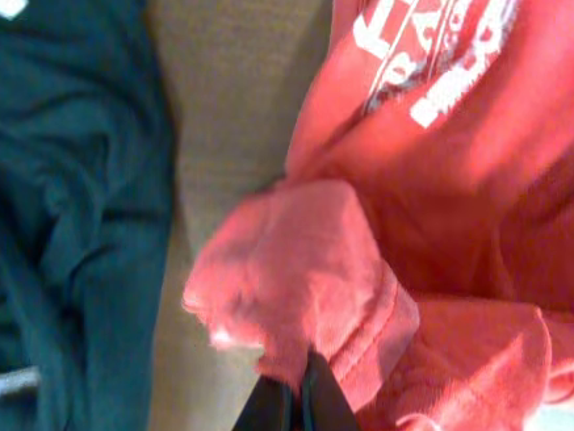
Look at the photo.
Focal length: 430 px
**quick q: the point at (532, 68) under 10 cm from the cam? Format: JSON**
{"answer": false}

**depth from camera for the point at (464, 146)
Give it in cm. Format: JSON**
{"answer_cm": 24}

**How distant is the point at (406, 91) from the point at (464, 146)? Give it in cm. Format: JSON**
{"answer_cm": 5}

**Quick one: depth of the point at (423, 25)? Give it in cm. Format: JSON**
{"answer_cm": 23}

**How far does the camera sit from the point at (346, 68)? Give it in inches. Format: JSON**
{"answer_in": 9}

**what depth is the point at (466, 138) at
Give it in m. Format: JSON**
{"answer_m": 0.24}

